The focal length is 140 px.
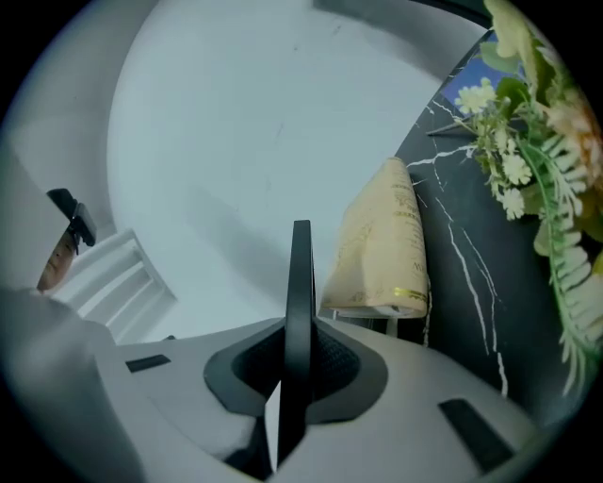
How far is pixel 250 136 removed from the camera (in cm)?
35.9

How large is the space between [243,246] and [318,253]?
0.299 meters

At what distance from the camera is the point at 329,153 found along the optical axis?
34.8 centimetres

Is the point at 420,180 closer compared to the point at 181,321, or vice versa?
the point at 420,180

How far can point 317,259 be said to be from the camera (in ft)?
1.655

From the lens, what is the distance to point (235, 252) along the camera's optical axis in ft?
1.867

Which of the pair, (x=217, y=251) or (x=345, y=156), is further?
(x=217, y=251)

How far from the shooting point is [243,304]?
0.730 m

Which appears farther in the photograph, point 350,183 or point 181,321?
point 181,321

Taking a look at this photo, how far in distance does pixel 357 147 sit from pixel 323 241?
0.301m

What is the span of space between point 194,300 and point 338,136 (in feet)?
4.170

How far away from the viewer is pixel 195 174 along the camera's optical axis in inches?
17.47

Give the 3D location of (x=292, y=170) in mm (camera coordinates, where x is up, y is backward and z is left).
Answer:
(215, -387, 27)

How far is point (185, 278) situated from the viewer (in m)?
0.769

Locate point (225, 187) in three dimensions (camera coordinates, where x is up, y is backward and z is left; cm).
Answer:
(20.0, -44.7, 26.8)

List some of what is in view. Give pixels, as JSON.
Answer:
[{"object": "tan book", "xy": [382, 245]}]

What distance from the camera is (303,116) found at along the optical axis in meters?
0.312

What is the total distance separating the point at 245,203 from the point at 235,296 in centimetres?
52.8
